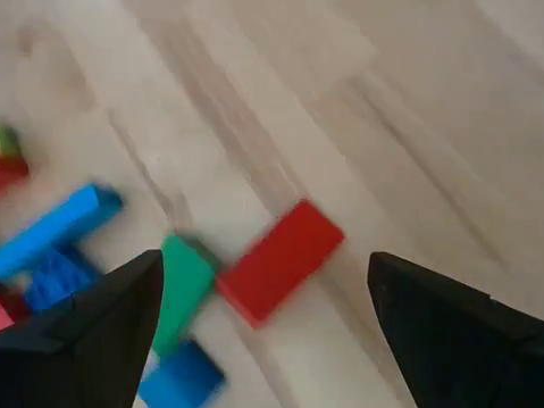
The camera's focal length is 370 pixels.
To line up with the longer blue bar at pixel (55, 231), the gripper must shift left.
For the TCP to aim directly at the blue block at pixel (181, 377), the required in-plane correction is one inch left and three inches down.
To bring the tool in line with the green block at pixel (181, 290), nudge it left.
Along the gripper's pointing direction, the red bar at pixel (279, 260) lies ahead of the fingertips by two inches.
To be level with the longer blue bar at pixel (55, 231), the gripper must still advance three inches.
